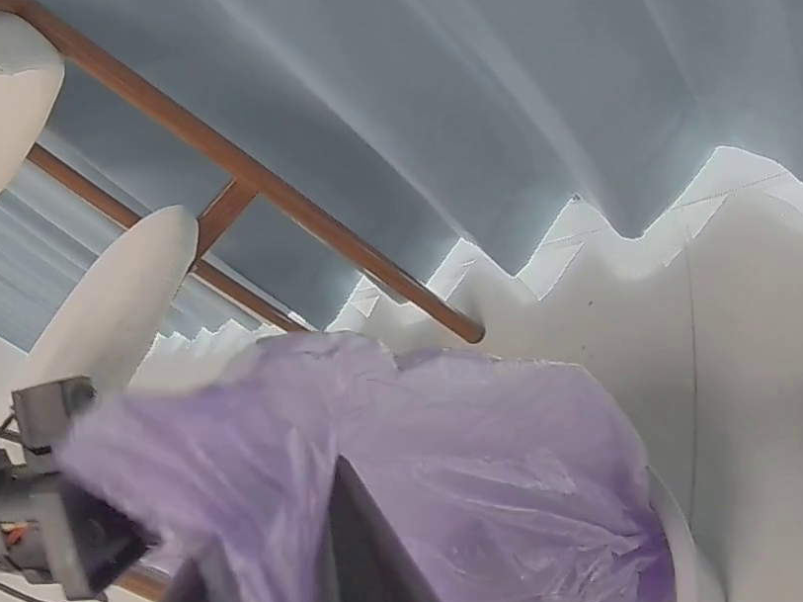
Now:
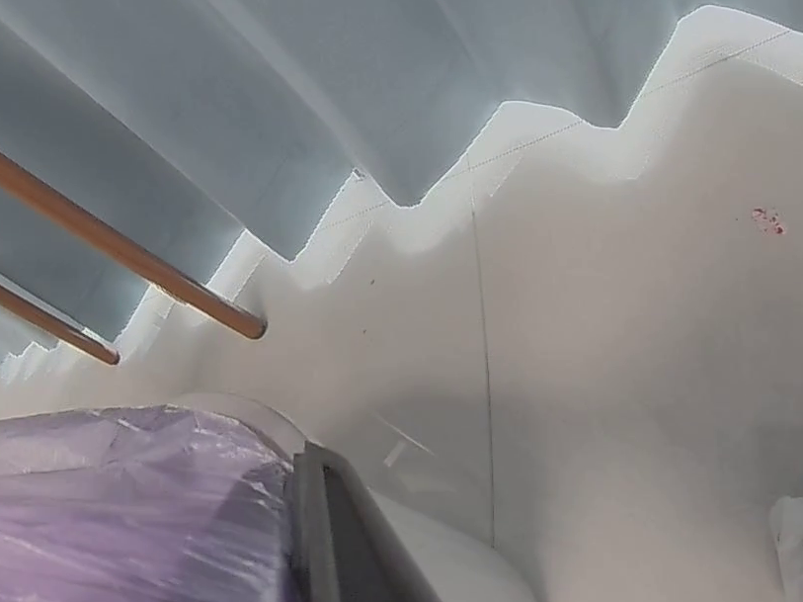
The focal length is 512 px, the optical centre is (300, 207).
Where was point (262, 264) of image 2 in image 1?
[474, 272]
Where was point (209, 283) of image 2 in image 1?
[431, 287]
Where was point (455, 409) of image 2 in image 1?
[665, 423]
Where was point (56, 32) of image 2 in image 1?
[336, 73]
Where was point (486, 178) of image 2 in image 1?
[698, 215]
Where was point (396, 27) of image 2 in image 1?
[640, 84]
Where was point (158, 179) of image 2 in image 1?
[390, 191]
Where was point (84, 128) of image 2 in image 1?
[329, 145]
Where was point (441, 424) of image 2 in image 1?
[651, 434]
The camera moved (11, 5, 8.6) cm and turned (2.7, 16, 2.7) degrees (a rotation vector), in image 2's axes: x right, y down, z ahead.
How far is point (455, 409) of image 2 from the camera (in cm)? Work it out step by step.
Match in image 1: (665, 423)
Lens distortion: too large to triangulate
Depth ≈ 39.5 cm
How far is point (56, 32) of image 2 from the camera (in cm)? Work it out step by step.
Match in image 1: (336, 73)
Lens distortion: too large to triangulate
Depth ≈ 43.3 cm
